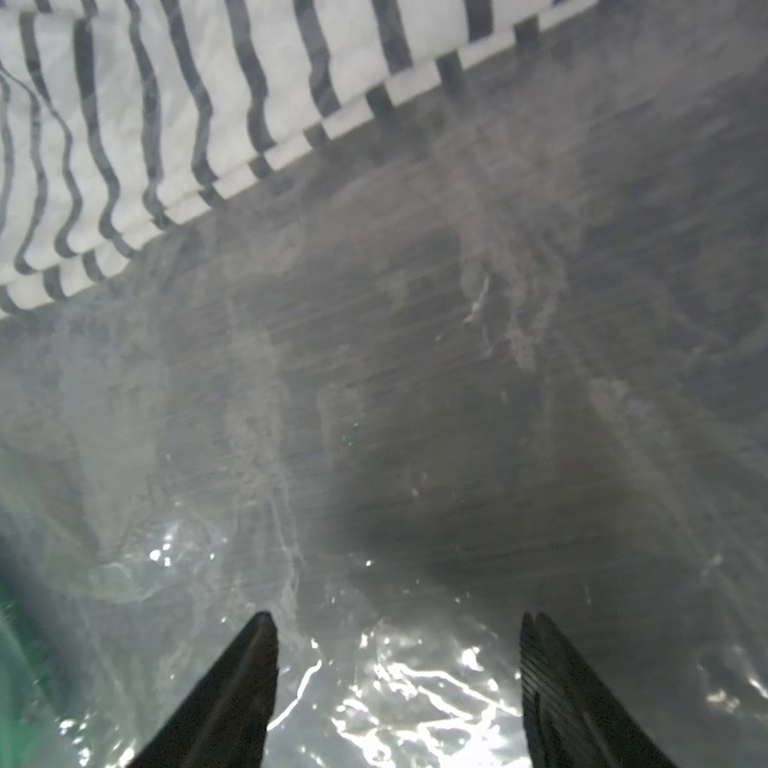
Q1. Relative to the gripper's current aim, how far over and up or down is the black-and-white striped garment at pixel column 148, row 132 in cm? Format: JSON Use signs: + is right and up.
A1. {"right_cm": -8.1, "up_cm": 9.4}

Q2. What is the remaining forward travel for the fingers to reach the black-and-white striped garment at pixel column 148, row 132 in cm? Format: JSON
A2. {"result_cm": 8.6}

